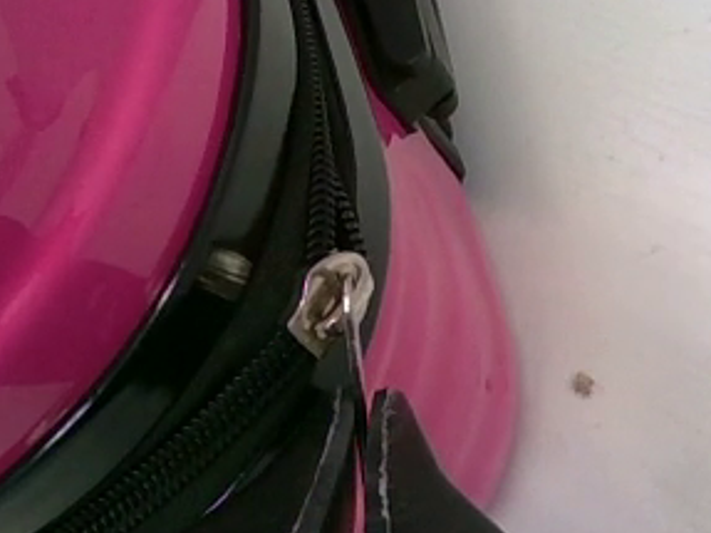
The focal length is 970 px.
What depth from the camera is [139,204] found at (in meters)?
0.12

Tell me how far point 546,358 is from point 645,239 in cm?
4.0

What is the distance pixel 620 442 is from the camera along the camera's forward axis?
0.746ft

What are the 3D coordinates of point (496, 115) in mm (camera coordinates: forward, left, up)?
(282, -41, 44)

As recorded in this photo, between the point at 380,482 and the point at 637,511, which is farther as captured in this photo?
the point at 637,511

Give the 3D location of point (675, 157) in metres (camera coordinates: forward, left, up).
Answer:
(0.250, -0.083, 0.028)

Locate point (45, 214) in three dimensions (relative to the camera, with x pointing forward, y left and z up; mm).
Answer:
(121, 38, 6)

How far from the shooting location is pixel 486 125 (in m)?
0.28

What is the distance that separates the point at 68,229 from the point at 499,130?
0.588 ft

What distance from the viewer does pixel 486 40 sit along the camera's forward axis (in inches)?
11.59

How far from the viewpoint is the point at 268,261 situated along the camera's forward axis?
131 millimetres

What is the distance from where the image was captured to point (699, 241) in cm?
23.8

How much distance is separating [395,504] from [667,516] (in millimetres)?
141

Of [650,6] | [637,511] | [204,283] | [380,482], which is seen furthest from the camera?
[650,6]

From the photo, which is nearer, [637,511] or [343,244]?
[343,244]

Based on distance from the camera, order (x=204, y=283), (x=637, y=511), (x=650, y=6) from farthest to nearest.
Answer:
(x=650, y=6), (x=637, y=511), (x=204, y=283)

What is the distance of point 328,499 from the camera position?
10.0 cm

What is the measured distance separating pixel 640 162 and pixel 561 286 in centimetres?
3.9

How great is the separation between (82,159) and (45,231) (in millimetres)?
10

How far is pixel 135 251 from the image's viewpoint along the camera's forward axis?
12.3 centimetres

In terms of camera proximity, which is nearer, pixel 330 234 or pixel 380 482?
pixel 380 482

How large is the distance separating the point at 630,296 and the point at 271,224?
137 mm

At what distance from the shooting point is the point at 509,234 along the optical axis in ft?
0.87
